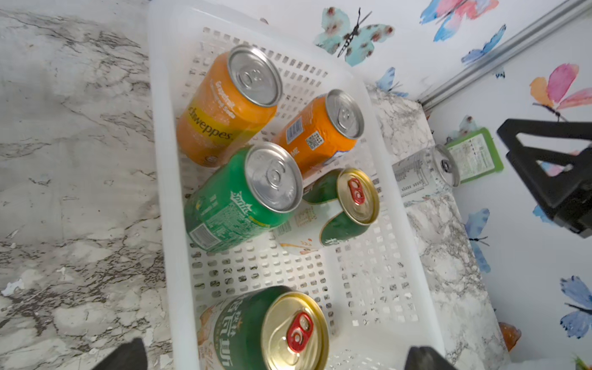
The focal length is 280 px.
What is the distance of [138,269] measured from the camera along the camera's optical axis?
238 millimetres

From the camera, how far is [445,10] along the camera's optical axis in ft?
1.722

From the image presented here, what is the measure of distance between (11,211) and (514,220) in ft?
2.704

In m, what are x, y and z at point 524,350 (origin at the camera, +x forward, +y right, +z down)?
(0.626, 0.476, 0.327)

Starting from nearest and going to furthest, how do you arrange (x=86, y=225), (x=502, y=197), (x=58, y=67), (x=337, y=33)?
(x=86, y=225) < (x=58, y=67) < (x=337, y=33) < (x=502, y=197)

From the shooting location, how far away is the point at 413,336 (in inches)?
11.83

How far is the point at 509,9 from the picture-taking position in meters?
0.570

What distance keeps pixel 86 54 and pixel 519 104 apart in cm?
78.8

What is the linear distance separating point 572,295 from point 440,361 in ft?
2.318

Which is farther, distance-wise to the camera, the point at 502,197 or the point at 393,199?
the point at 502,197

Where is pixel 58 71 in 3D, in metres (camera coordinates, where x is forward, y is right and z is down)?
(0.251, -0.220, -0.098)

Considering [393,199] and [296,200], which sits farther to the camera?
[393,199]

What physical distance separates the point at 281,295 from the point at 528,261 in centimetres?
67.7

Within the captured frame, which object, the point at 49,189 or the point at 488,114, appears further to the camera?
the point at 488,114

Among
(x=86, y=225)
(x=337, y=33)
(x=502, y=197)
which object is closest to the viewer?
(x=86, y=225)

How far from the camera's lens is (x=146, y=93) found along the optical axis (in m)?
0.299

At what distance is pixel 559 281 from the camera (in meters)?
0.594

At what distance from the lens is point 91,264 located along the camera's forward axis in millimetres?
218

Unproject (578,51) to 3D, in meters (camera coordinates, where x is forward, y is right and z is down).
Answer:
(0.598, 0.535, -0.238)

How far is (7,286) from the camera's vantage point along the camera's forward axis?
0.182m

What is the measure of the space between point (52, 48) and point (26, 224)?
0.159m

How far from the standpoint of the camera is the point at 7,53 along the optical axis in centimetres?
23.1

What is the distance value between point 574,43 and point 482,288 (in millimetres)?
482
